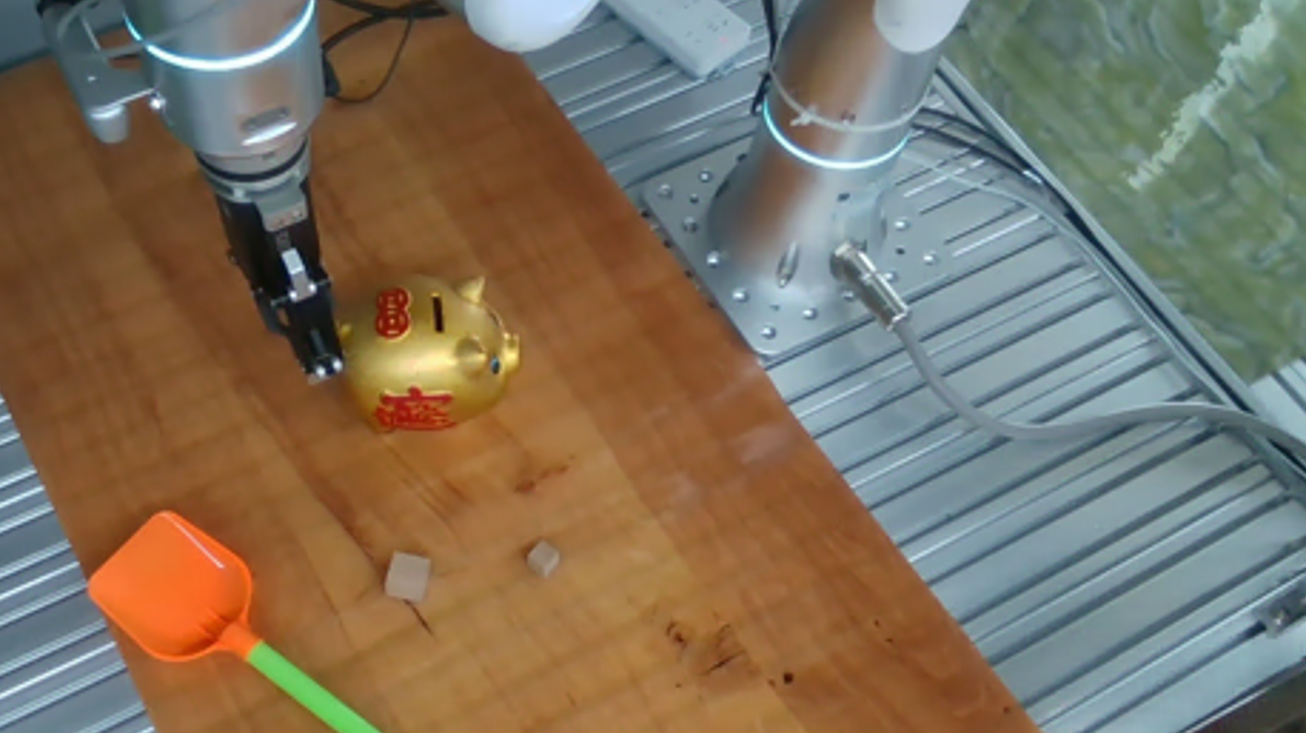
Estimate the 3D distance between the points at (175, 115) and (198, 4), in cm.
9.3
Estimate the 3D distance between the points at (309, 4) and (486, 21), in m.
0.12
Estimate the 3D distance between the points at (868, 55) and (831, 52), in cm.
3.0
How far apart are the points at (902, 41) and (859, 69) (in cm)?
4.0
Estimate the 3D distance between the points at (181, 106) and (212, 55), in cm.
5.1
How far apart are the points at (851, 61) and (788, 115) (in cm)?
8.8
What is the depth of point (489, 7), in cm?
63.1
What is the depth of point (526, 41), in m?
0.66
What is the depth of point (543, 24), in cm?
65.3
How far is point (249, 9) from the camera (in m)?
0.66
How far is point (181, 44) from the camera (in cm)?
67.2
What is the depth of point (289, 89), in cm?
72.1
